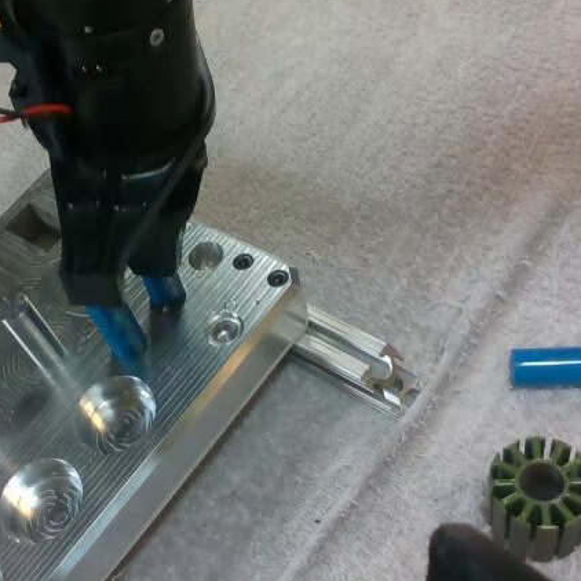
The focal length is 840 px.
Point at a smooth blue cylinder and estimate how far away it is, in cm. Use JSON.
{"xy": [534, 366], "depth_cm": 39.7}
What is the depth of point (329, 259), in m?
0.48
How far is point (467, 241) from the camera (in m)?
0.46
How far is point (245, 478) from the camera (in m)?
0.42
